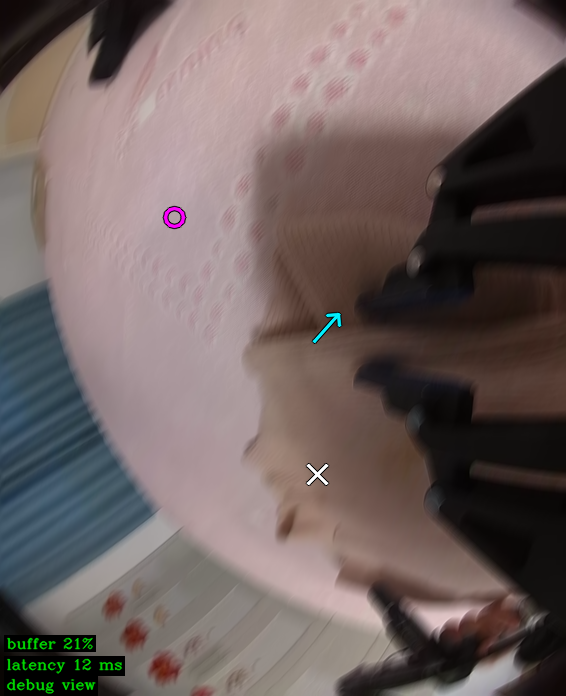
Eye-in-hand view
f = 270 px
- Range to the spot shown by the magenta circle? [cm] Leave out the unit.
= 17.8
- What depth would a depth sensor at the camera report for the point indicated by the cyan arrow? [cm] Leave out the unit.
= 12.6
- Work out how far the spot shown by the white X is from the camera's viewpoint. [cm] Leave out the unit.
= 18.3
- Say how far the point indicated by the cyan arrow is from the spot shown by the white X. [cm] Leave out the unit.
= 12.6
